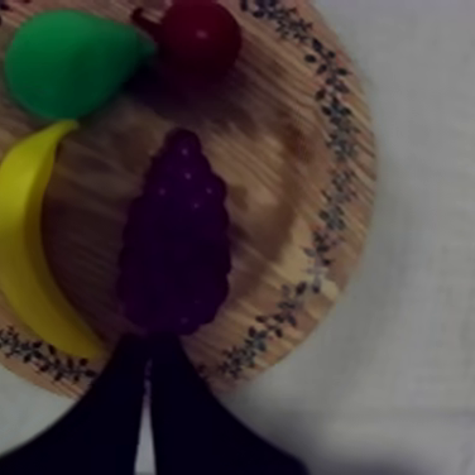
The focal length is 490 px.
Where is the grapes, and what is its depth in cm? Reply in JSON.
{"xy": [173, 240], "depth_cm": 25.9}
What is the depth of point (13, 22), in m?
0.279
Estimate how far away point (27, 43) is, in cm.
23.1
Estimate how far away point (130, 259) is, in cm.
26.8
